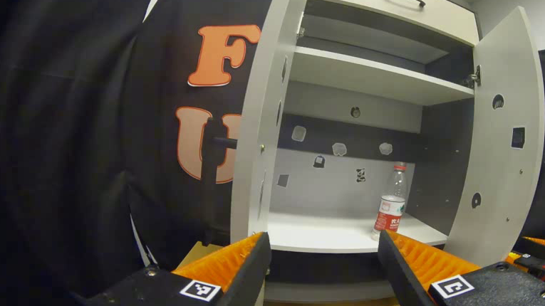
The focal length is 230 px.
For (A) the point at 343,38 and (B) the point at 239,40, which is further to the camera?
(B) the point at 239,40

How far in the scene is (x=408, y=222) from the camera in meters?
0.59

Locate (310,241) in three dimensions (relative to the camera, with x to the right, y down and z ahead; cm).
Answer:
(7.6, 23.1, 48.0)

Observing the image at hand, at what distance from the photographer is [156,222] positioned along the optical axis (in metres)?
0.82

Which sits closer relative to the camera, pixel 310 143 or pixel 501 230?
pixel 501 230

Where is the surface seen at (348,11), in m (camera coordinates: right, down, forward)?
(0.159, -0.375, 0.412)

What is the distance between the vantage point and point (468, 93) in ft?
1.26

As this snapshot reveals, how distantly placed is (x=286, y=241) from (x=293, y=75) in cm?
49.8

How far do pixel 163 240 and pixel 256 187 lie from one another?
885 millimetres

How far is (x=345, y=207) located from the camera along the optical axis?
715 millimetres

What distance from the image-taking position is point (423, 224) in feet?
1.84

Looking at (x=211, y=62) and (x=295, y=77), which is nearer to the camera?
(x=295, y=77)

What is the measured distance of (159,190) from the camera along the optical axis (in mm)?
823

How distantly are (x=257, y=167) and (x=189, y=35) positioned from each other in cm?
88.6

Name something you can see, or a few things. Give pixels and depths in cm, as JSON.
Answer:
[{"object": "bottle", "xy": [392, 201], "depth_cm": 44.5}]

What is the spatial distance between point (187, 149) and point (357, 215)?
2.116 feet

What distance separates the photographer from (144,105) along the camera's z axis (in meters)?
0.78

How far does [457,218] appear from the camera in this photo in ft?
1.33
